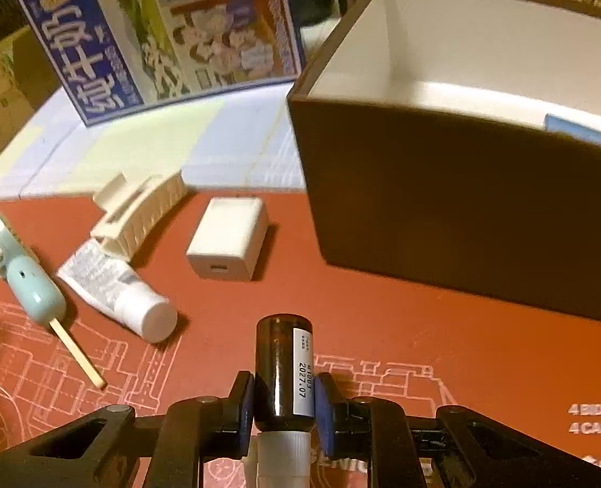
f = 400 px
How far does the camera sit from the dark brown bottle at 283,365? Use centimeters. ~12.8 centimeters
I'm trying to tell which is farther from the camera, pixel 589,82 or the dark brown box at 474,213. pixel 589,82
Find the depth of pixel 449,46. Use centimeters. ~33.7 centimeters
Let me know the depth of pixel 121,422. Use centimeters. ~7.8 centimeters
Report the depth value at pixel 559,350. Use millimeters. ~193 millimeters
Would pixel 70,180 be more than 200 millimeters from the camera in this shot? yes
